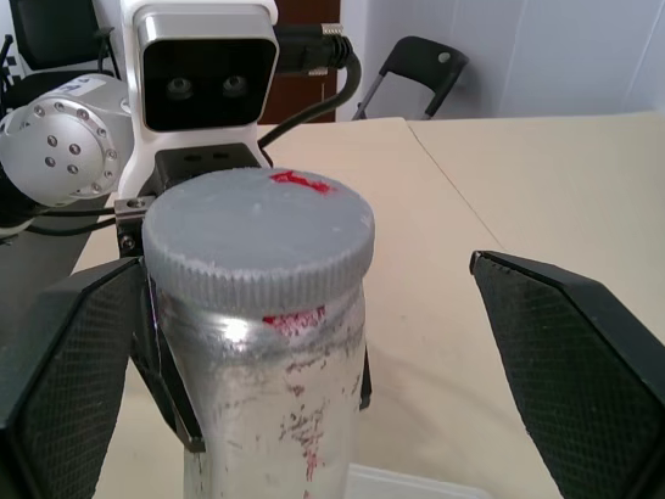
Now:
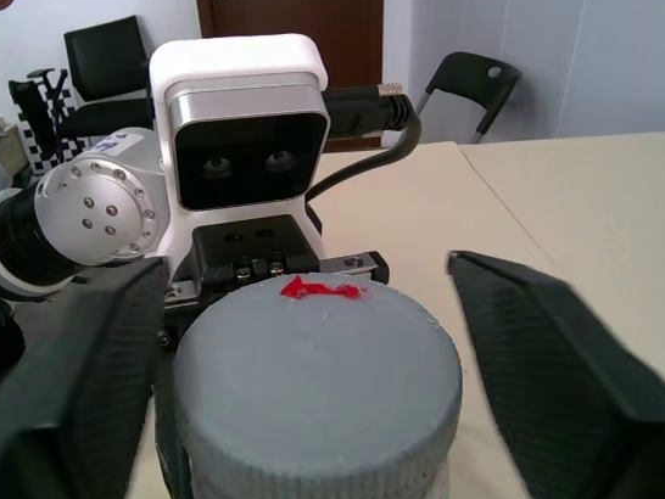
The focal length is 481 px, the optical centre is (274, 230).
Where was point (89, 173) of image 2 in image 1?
[52, 112]
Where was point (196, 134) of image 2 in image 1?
[162, 53]
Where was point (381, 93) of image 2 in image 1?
[325, 31]
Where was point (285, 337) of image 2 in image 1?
[240, 201]
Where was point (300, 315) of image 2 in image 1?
[253, 188]
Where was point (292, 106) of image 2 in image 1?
[250, 28]
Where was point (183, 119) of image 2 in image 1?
[150, 38]
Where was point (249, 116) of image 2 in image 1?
[210, 34]
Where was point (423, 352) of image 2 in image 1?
[354, 211]
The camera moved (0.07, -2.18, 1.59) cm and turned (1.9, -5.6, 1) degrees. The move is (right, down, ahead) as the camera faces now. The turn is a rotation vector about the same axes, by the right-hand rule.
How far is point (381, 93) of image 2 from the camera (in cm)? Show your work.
In image 1: (325, 31)
Lens distortion: small
Corrected for the turn = (325, 31) rotated by (-1.9, 5.6, -1) degrees = (369, 45)
Parallax in y = 45 − 93 = -48 px
Pixels from centre = 45 − 230 = -185 px
Depth = (focal length × move down − pixels from centre × move ahead) / parallax = (481 × (-2.18) − (-185) × 1.59) / (-48) = (-1048.58 − (-294.15)) / (-48) = -754.43 / (-48) = 15.7 cm
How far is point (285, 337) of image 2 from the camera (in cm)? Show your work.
In image 1: (240, 201)
Lens distortion: small
Corrected for the turn = (240, 201) rotated by (-1.9, 5.6, -1) degrees = (287, 217)
Parallax in y = 217 − 337 = -120 px
Pixels from centre = 217 − 230 = -13 px
Depth = (focal length × move down − pixels from centre × move ahead) / parallax = (481 × (-2.18) − (-13) × 1.59) / (-120) = (-1048.58 − (-20.67)) / (-120) = -1027.91 / (-120) = 8.6 cm
